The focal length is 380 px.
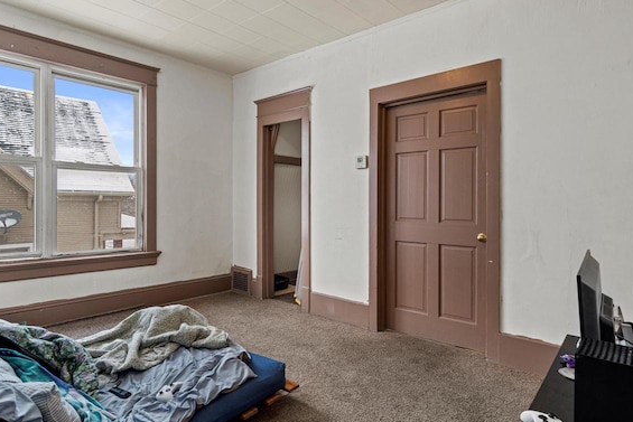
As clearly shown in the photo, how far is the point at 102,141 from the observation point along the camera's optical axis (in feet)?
13.4

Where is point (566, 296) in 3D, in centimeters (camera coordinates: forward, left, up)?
(260, -171, -58)

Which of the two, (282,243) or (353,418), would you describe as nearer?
(353,418)

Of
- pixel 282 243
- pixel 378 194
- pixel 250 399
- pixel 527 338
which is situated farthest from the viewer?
pixel 282 243

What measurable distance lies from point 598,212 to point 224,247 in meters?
4.07

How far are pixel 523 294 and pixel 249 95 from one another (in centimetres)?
384

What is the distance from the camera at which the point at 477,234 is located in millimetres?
3069

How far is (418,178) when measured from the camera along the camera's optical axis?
3435mm

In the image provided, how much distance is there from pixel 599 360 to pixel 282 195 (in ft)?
16.0

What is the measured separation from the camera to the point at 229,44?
4081 mm

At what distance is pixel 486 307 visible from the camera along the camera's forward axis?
9.75 feet

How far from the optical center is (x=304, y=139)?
426 cm

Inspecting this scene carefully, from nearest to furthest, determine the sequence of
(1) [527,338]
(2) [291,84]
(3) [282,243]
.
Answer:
(1) [527,338]
(2) [291,84]
(3) [282,243]

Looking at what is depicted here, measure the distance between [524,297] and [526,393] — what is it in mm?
668

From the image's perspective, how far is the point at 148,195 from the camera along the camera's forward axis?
171 inches

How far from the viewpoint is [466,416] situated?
2172mm

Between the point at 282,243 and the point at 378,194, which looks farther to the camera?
the point at 282,243

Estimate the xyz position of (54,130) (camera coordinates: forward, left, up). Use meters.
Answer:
(3.73, 2.52, 0.78)

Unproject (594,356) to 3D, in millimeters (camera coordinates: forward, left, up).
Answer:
(971, -709, -371)

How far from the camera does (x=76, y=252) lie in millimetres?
3938

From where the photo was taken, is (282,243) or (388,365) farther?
(282,243)

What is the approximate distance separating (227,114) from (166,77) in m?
0.90

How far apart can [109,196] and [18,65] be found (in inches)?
55.8
